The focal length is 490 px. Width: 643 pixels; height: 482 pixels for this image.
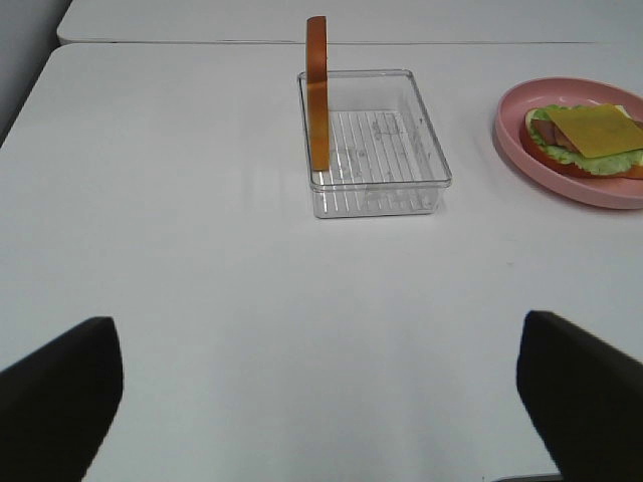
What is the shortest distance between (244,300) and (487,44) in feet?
1.758

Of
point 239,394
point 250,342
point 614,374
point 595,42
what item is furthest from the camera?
point 595,42

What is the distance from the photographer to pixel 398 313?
1.348 feet

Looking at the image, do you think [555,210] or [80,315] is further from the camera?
[555,210]

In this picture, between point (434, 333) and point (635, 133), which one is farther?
point (635, 133)

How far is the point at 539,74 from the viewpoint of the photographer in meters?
0.671

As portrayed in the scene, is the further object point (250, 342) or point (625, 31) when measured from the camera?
point (625, 31)

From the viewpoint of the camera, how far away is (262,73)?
0.643 m

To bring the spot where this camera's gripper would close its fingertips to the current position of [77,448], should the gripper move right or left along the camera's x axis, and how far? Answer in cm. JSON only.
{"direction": "left", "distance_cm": 4.9}

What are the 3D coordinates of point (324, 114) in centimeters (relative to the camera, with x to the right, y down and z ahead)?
(0.4, -10.0, 47.4)

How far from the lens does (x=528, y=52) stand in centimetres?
70.8

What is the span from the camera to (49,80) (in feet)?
1.988

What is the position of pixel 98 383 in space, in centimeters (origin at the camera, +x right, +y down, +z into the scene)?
(-4.8, 3.6, 10.8)

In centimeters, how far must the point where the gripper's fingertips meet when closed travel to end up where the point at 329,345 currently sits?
27.6

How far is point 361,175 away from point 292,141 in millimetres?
90

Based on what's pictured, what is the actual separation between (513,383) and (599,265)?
6.21 inches

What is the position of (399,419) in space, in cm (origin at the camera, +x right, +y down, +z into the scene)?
(5.6, 14.1, 35.2)

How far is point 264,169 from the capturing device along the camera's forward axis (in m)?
0.521

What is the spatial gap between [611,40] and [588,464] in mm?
813

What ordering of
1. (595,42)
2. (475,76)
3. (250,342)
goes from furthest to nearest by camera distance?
(595,42)
(475,76)
(250,342)

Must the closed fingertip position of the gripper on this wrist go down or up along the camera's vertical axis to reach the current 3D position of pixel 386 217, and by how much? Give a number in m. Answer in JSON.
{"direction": "up", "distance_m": 0.033}

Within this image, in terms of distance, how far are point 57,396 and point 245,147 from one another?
0.466 meters

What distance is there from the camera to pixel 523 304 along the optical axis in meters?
0.424

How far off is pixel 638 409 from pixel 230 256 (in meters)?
0.385

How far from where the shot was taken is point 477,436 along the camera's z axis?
1.140 feet

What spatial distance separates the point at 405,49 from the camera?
69.8cm

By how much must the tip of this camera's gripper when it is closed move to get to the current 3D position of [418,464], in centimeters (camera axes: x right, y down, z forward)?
(6.6, 13.1, 21.2)
